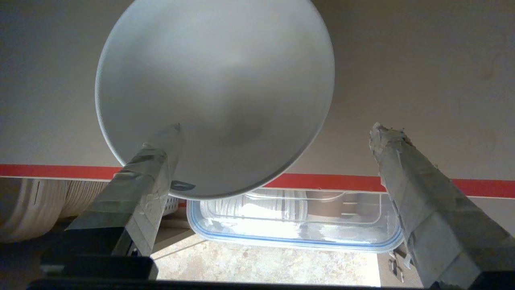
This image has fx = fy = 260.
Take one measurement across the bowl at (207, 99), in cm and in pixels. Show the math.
Physical span ≈ 11.7 cm
Edge pixels: (95, 99), (331, 99)
Span in pixels = 331 - 95 = 236 px
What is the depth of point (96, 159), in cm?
19.6
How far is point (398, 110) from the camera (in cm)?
17.1
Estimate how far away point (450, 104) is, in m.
0.17
